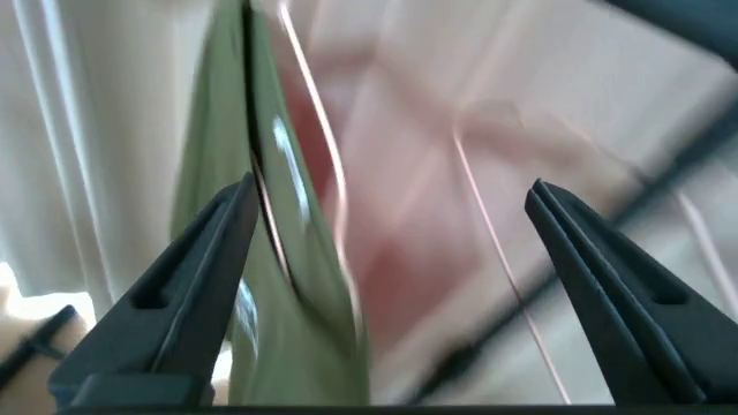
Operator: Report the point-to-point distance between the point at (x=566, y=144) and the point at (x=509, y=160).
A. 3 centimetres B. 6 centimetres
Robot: B
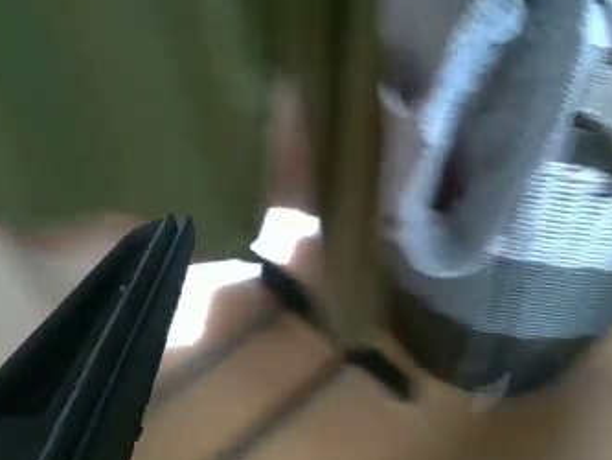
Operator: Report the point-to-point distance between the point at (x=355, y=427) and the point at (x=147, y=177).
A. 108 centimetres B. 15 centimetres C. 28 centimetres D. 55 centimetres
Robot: D
